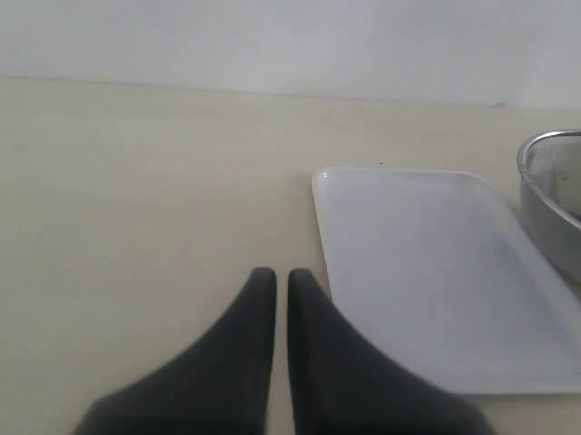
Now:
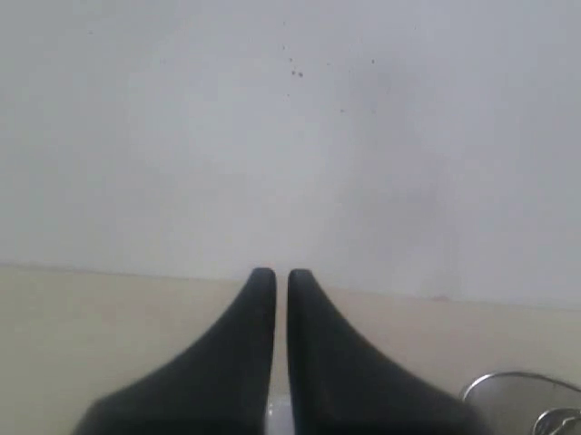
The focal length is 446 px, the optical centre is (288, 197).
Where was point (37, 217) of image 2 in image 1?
[69, 22]
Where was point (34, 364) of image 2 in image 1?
[86, 147]
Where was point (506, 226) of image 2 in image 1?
[564, 16]
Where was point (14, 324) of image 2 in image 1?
[62, 120]
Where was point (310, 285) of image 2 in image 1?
on the gripper
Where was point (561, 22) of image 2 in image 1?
out of view
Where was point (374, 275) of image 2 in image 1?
[416, 82]
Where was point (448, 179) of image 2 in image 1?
out of view
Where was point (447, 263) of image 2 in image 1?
[495, 65]
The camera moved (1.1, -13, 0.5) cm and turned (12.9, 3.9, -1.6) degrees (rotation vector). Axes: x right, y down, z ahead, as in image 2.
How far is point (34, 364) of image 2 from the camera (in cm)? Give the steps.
Match in image 1: (86, 147)
Lens distortion: small
Without the rotation = (86, 147) rotated by (-12.9, -3.9, 1.6) degrees = (49, 242)
Shift in y = 242 − 364 = -122 px
Pixels from centre = 242 − 197 = 45 px
Depth = (focal length × move down − pixels from centre × move ahead) / shift = (446 × (-13) − 45 × 0.5) / (-122) = (-5798 − 22.5) / (-122) = -5820.5 / (-122) = 47.7 cm
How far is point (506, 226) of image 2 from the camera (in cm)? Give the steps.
Match in image 1: (564, 16)
Lens distortion: small
Without the rotation = (564, 16) rotated by (-12.9, -3.9, 1.6) degrees = (512, 136)
Shift in y = 136 − 226 = -90 px
Pixels from centre = 136 − 197 = -61 px
Depth = (focal length × move down − pixels from centre × move ahead) / shift = (446 × (-13) − (-61) × 0.5) / (-90) = (-5798 − (-30.5)) / (-90) = -5767.5 / (-90) = 64.1 cm
